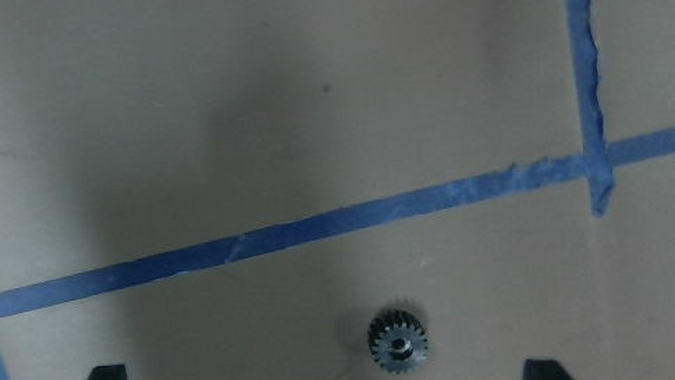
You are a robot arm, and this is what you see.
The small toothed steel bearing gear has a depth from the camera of 250 mm.
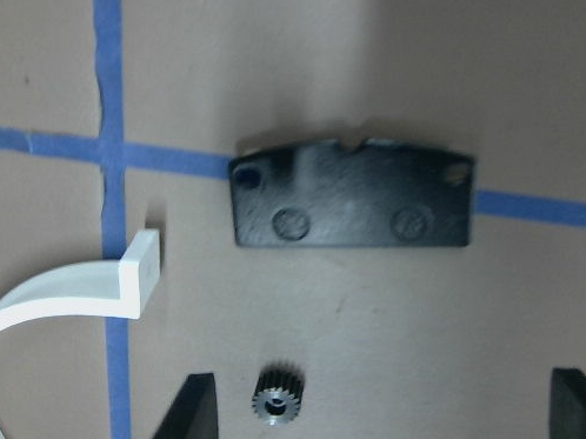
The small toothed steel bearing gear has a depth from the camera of 234 mm.
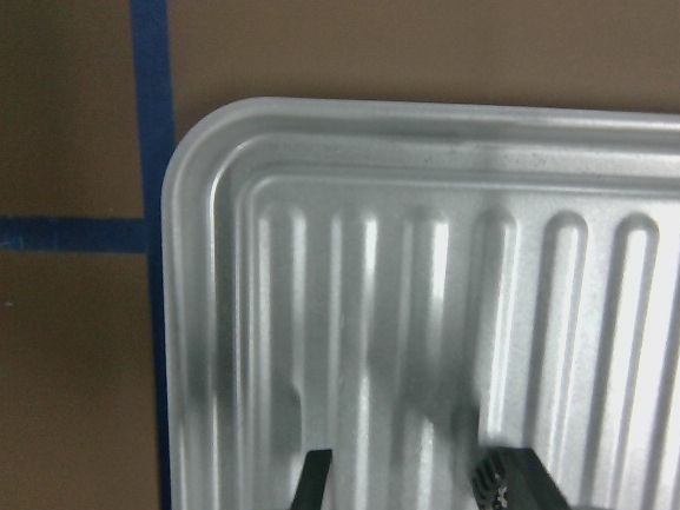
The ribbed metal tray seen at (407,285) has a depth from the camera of 163 mm.
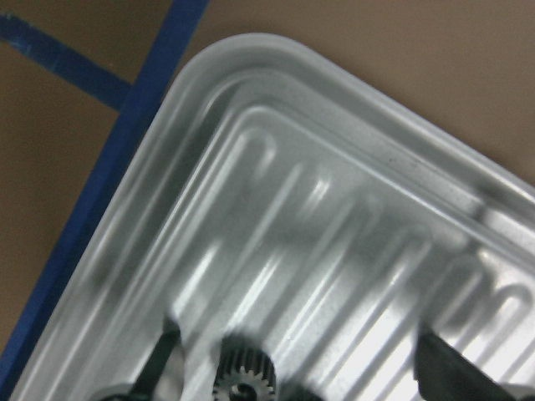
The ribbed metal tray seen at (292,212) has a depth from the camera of 134 mm.
